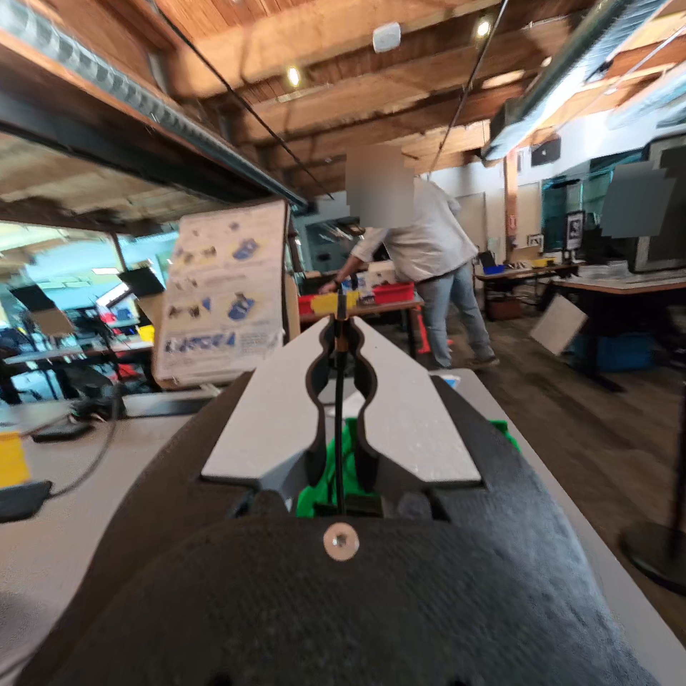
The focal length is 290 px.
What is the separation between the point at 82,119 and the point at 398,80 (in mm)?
3517

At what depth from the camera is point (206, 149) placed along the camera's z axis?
3343mm

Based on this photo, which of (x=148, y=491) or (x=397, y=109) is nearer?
(x=148, y=491)

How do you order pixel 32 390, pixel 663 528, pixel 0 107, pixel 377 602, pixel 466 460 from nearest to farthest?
pixel 377 602 < pixel 466 460 < pixel 663 528 < pixel 0 107 < pixel 32 390

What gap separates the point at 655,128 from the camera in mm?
4997

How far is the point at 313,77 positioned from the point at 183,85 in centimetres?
160.3

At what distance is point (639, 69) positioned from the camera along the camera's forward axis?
4200 mm

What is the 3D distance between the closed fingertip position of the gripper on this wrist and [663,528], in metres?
1.494

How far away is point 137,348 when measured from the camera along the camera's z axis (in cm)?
214.4

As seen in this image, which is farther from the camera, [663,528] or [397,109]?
[397,109]

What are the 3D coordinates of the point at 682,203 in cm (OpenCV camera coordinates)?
(82.5, -34.0, 69.9)

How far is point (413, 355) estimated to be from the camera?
2234mm

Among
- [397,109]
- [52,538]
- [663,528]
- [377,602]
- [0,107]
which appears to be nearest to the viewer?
[377,602]

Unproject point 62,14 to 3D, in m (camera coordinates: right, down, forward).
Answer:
(-2.098, -2.459, 2.155)

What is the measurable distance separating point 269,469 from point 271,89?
16.588 feet

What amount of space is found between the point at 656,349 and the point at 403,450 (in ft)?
11.204

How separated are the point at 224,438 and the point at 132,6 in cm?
410.8

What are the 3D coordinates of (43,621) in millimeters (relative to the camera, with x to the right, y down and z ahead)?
(-317, 294, 305)

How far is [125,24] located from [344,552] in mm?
4302

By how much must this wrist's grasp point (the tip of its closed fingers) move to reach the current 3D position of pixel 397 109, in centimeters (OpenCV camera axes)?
(89.9, -381.4, 456.7)

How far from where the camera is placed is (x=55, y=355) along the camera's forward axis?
7.646 feet

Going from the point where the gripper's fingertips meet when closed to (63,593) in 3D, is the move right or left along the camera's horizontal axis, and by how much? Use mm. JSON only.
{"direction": "left", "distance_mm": 322}

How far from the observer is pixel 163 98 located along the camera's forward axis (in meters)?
2.597

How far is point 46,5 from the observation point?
1.750m

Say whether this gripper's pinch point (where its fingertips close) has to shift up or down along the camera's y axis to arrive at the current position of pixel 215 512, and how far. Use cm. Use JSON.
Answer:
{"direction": "down", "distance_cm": 4.8}

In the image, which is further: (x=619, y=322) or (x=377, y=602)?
(x=619, y=322)

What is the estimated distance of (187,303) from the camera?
0.654 m
